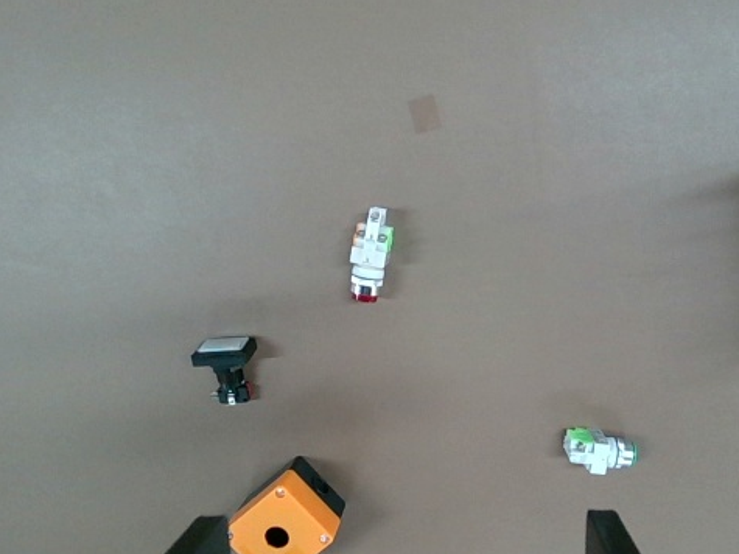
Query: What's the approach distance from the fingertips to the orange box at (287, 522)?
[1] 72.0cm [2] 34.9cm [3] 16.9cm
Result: [2] 34.9cm
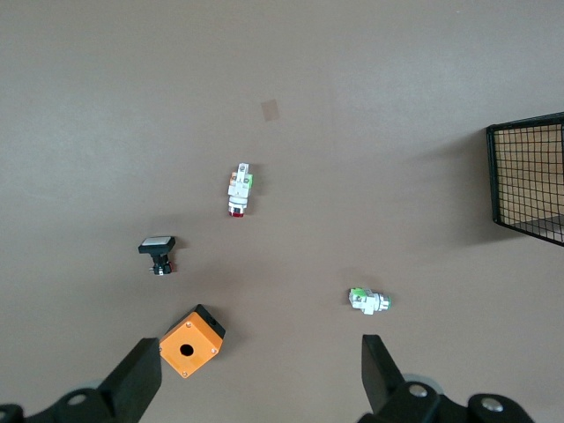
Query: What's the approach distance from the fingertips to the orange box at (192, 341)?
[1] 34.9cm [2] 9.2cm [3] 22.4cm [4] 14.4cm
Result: [1] 34.9cm
